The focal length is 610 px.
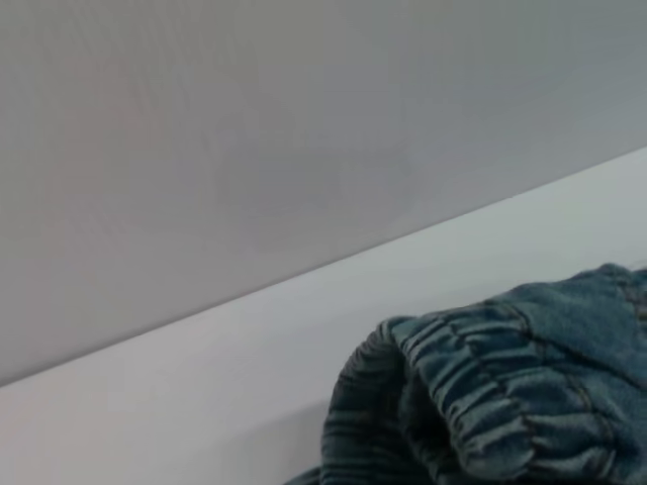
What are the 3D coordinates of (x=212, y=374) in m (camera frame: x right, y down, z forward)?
(-0.051, 0.063, 0.303)

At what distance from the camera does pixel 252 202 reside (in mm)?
301

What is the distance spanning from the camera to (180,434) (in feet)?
0.935

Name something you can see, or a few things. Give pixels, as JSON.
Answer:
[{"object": "gathered elastic band", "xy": [475, 395]}]

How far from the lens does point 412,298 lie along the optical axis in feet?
1.018

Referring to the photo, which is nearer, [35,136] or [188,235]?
[35,136]

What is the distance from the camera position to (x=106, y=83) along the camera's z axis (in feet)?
0.783

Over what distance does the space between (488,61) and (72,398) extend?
10.24 inches

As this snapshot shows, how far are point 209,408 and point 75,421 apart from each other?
6.8cm

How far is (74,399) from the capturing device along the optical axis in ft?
1.015

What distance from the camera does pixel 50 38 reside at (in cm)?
22.1

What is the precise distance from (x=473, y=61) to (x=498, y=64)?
0.014 meters

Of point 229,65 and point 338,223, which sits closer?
point 229,65

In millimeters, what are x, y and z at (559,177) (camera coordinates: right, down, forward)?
(137, -39, 350)

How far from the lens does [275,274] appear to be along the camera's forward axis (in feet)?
1.110

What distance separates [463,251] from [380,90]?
9.8 centimetres

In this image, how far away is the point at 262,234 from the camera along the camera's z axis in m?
0.318
